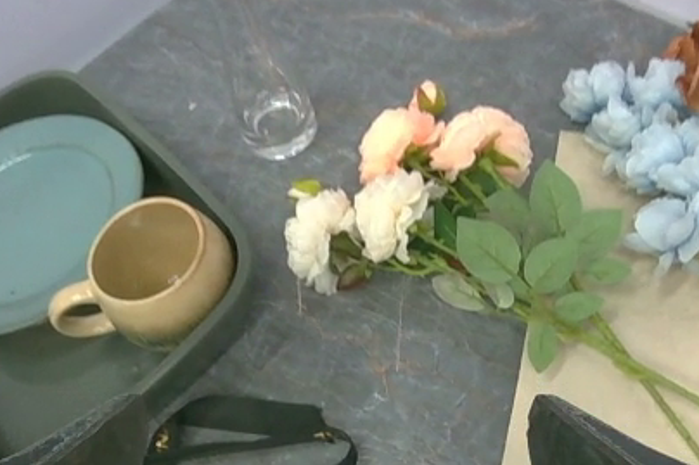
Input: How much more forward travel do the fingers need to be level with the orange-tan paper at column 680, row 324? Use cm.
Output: Around 20.9 centimetres
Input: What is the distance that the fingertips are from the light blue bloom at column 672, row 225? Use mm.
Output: Around 366 millimetres
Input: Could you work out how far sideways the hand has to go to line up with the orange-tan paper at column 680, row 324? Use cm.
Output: Right 23.0 centimetres
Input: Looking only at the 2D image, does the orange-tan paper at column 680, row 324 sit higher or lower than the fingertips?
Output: Higher
